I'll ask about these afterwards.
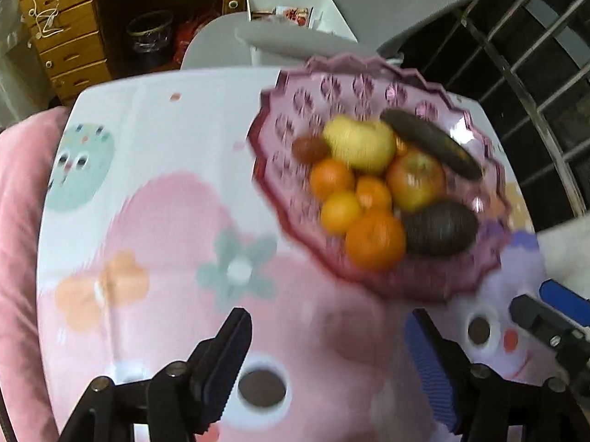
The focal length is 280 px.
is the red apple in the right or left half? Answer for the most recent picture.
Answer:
right
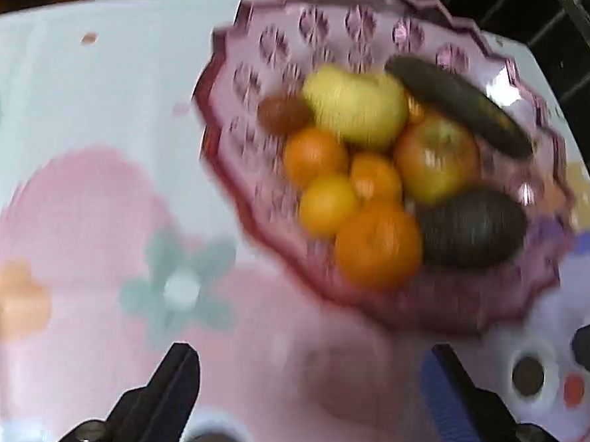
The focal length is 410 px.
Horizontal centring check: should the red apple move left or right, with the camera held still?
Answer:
left
